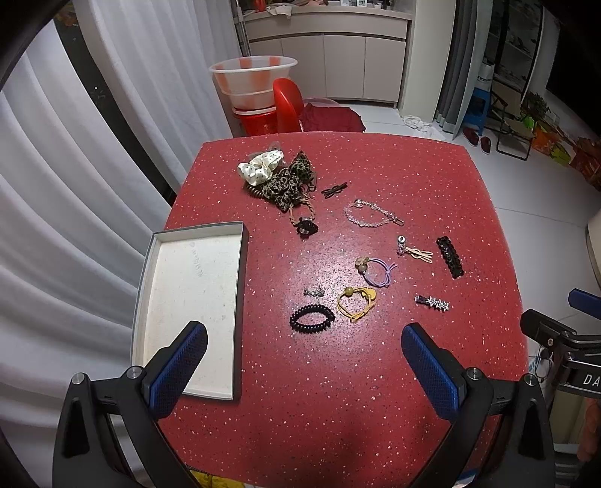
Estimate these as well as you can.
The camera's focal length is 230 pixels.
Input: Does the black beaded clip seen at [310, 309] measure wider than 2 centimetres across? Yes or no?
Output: Yes
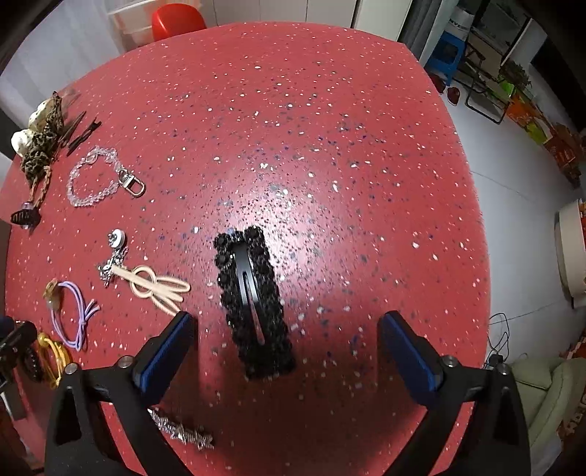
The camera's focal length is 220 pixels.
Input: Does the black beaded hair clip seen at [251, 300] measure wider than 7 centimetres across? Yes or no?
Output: No
